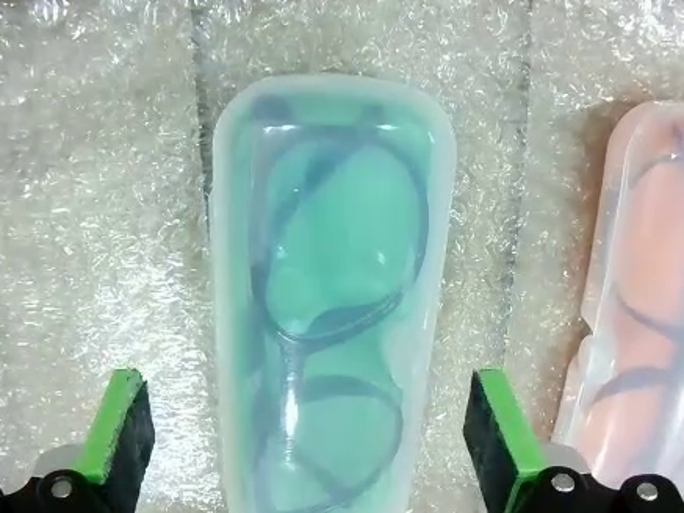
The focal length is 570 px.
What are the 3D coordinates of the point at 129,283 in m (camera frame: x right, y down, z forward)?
(-0.068, 0.009, 0.172)

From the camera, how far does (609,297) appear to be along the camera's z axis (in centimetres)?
15.9

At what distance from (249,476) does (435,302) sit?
3.41 inches

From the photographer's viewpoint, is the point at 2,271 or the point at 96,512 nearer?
the point at 96,512

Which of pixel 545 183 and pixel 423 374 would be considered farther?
pixel 423 374

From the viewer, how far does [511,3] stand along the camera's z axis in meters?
0.144

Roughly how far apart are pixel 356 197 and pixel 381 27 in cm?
4.8

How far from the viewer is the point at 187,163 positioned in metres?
0.159

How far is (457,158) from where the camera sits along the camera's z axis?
0.161 metres

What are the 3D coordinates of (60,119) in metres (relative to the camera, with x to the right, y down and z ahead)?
(-0.085, -0.041, 0.153)

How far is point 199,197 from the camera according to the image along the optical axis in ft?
0.533

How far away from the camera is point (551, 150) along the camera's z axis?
160 millimetres

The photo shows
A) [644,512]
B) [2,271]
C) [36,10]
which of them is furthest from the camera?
[2,271]

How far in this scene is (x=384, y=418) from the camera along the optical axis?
17.3 cm

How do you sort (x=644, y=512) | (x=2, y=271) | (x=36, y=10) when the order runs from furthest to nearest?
(x=2, y=271) → (x=36, y=10) → (x=644, y=512)

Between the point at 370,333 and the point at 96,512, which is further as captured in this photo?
the point at 370,333

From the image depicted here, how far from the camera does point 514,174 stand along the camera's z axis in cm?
16.3

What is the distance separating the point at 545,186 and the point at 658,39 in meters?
0.060

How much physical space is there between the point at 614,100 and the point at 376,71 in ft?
0.240

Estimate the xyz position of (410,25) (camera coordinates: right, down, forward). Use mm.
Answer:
(19, -64, 146)

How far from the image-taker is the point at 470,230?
16.9 cm

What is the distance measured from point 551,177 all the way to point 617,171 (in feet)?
0.068

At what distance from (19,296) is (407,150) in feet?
0.451
